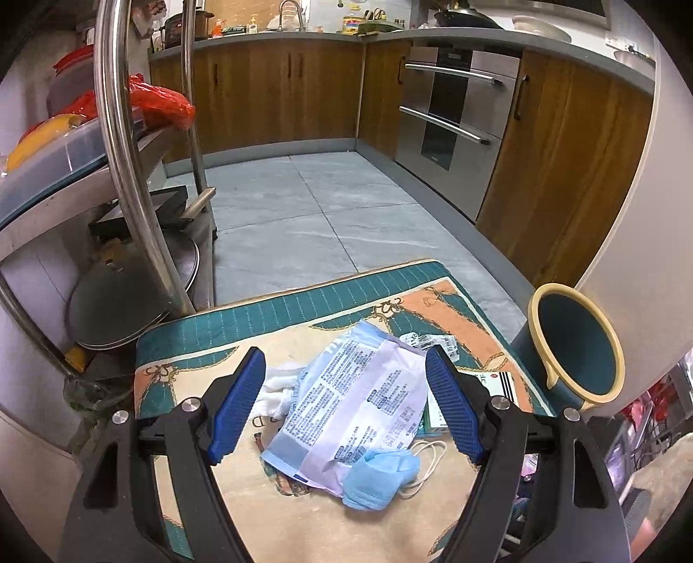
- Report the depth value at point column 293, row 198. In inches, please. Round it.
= 42
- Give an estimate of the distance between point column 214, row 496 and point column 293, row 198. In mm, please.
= 1128
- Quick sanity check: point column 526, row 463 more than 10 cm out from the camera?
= yes
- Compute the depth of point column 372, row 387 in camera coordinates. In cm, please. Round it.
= 26
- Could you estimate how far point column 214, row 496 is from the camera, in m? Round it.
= 0.04
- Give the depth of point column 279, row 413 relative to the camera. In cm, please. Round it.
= 23
